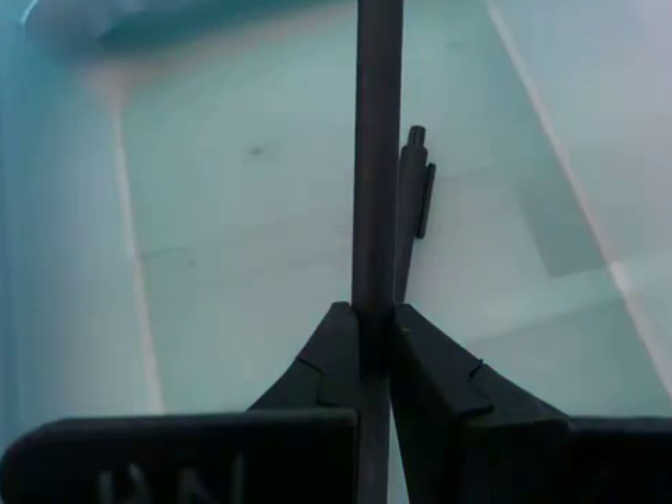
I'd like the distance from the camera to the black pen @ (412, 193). 16.8 centimetres from the camera.
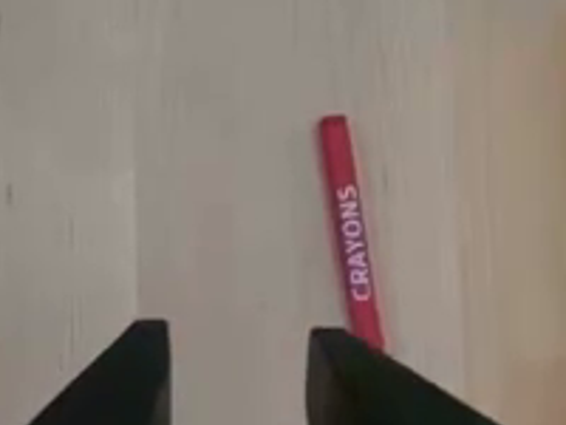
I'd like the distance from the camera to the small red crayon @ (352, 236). 26.4 centimetres from the camera.
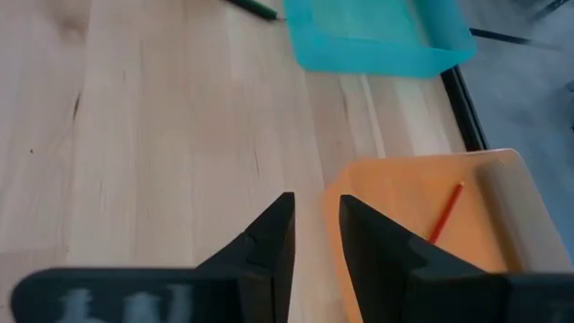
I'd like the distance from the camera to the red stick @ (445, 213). 37.4 centimetres from the camera.
